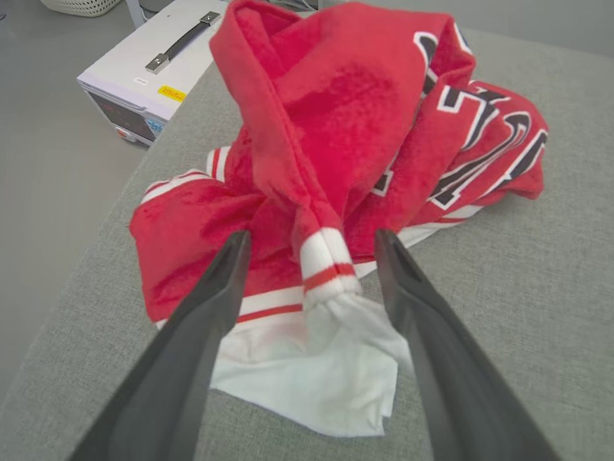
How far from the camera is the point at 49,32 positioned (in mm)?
904

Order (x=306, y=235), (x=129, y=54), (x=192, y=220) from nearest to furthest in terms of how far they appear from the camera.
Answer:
1. (x=306, y=235)
2. (x=192, y=220)
3. (x=129, y=54)

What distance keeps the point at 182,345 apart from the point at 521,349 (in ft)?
0.56

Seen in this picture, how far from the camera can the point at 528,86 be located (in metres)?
0.24

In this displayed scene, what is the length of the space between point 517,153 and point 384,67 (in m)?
0.09

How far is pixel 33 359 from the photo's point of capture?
188 millimetres

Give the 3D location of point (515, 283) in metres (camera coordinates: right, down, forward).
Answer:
(0.115, 0.029, 0.174)

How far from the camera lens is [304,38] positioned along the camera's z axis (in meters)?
0.12

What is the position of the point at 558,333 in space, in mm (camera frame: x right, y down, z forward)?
(131, 53, 163)

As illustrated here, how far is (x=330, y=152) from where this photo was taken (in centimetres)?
11.0

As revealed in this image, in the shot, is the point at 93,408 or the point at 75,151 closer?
the point at 93,408

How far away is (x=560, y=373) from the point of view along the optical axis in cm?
15.6

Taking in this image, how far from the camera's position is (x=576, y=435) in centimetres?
14.6

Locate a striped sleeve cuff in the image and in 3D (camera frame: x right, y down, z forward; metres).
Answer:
(325, 269), at (0.005, 0.011, 0.090)

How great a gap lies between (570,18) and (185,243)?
1.988ft

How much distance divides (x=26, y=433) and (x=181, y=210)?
0.536 ft

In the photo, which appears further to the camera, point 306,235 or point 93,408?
point 93,408

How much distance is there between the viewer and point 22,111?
76.7cm
